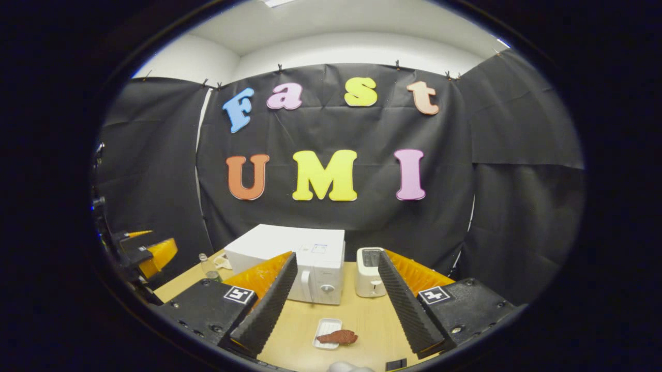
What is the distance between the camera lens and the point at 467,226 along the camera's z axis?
0.79m

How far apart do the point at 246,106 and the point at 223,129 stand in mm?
260

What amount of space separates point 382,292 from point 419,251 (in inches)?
19.97

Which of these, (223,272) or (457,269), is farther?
(457,269)

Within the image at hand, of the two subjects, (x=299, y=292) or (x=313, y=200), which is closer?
(x=299, y=292)

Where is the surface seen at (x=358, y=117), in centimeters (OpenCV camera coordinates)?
(14.6, -48.4, 86.6)

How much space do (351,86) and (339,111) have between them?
224mm

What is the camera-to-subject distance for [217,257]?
0.72 m

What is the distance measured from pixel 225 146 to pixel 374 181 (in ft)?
3.32

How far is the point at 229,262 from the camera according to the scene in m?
0.49

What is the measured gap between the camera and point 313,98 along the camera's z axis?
86.1 centimetres

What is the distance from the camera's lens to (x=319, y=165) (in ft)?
3.06

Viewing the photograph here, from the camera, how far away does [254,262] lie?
472mm

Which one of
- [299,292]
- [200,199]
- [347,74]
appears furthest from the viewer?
[200,199]

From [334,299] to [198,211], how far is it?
3.741 feet

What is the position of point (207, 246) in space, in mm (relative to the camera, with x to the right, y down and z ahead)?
(-986, 496, 942)

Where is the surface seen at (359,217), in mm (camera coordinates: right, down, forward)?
(149, 177, 920)

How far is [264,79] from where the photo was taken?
83.4cm

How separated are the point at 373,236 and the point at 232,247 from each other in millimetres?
749

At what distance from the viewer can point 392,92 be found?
806 mm

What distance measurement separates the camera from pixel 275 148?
36.07 inches

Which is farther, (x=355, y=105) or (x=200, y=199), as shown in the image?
(x=200, y=199)

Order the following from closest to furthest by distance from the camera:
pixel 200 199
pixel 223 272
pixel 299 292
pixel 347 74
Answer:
1. pixel 299 292
2. pixel 223 272
3. pixel 347 74
4. pixel 200 199
